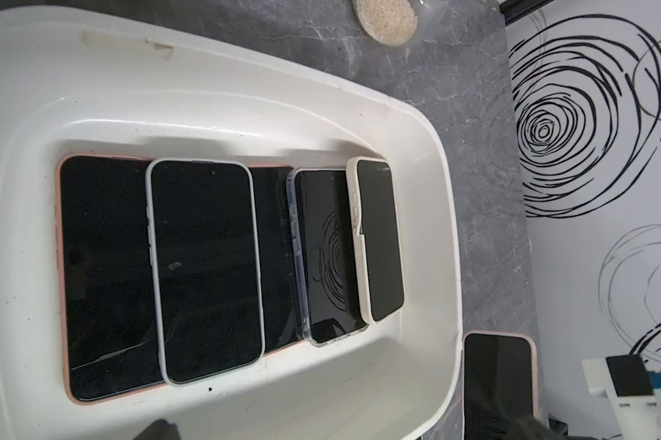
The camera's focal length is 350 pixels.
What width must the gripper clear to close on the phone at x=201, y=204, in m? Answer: approximately 0.074 metres
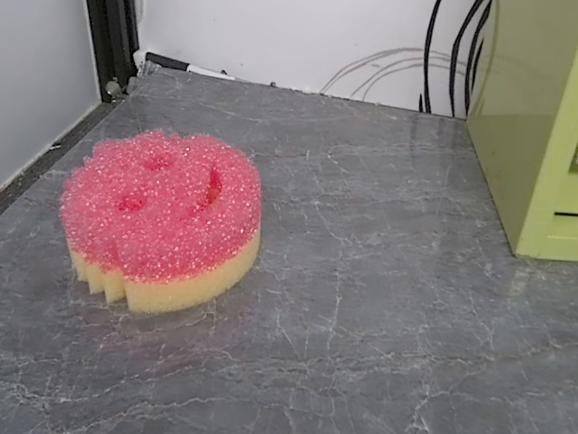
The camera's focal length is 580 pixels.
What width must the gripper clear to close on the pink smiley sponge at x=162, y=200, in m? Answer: approximately 0.095 metres
